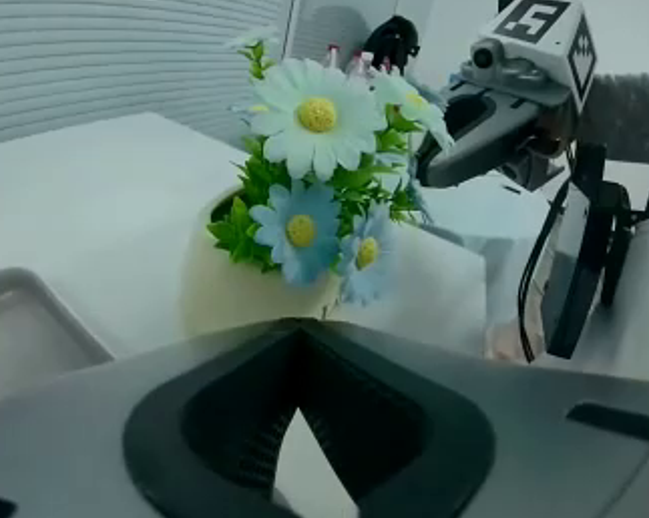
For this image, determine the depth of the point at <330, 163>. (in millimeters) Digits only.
74
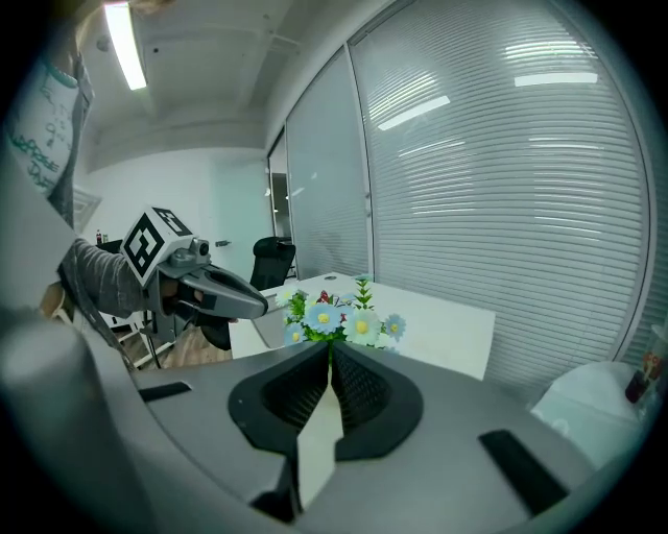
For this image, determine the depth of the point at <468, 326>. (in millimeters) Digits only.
321
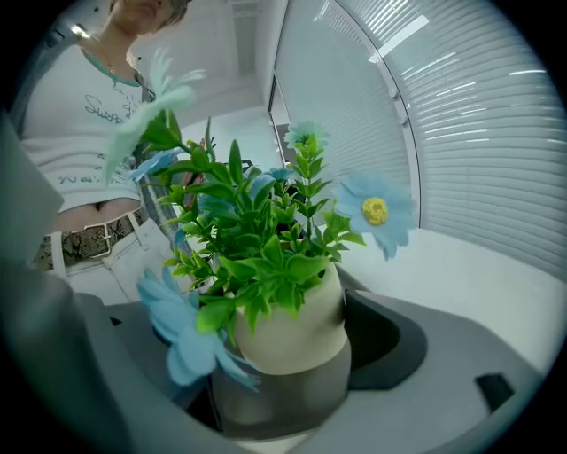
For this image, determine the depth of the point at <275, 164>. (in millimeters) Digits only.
2200
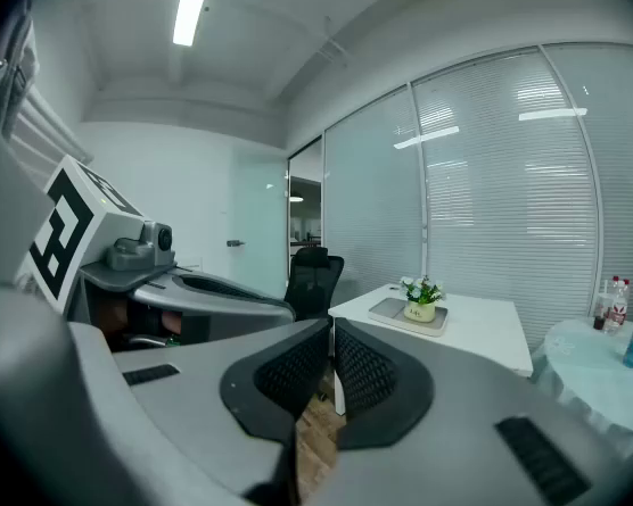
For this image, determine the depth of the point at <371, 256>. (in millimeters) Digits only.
1442
